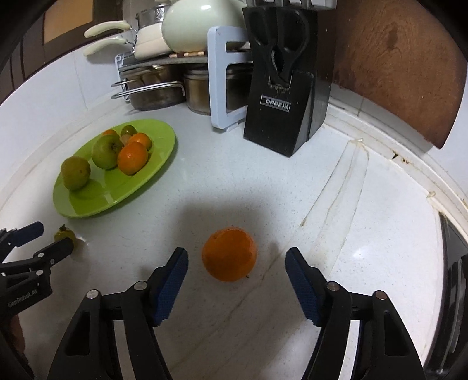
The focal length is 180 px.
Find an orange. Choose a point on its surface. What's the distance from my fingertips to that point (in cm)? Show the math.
Where the fingertips would meet: pixel (238, 250), depth: about 12.9 cm
Orange: pixel (230, 251), depth: about 11.4 cm
Forward = object depth - fingertip depth = 11.4 - 12.9 = -1.5 cm
Right of the fingertips: about -0.6 cm
Down from the fingertips: about -0.4 cm
Distance = sqrt(forward^2 + right^2 + down^2) = sqrt((-1.5)^2 + (-0.6)^2 + (-0.4)^2) = 1.7 cm
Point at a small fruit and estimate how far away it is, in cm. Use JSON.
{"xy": [140, 137], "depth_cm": 21.4}
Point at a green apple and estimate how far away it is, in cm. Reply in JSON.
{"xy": [106, 149], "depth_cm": 18.5}
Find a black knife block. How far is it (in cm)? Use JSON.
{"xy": [283, 117], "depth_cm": 20.4}
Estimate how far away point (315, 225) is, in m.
0.17
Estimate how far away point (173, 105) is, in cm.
36.8
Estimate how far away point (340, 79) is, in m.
0.23
